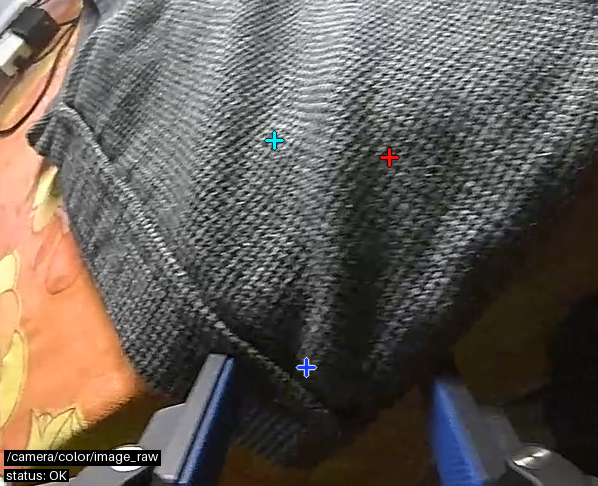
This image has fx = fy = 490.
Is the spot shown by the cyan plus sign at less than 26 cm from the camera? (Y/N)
Y

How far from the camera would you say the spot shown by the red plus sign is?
About 11 cm

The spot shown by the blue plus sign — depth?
About 11 cm

